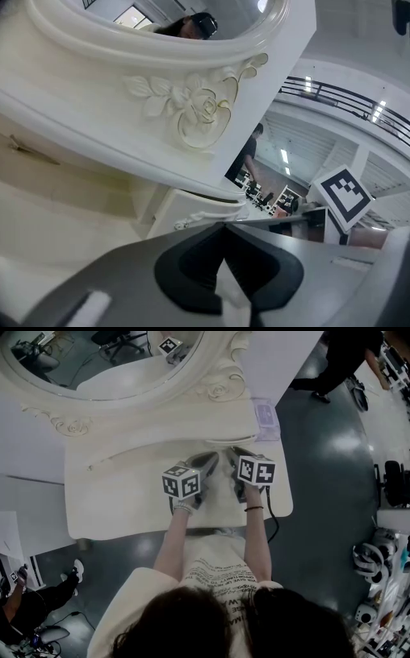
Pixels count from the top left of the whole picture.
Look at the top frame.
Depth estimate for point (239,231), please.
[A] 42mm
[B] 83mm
[B]
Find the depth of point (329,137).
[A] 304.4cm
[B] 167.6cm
[B]
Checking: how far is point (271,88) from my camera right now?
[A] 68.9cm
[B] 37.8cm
[B]
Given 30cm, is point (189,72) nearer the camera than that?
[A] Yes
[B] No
[A]
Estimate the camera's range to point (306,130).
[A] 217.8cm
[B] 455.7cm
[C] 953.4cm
[A]
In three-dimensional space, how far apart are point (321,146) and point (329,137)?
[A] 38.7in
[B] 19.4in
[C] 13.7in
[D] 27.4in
[D]
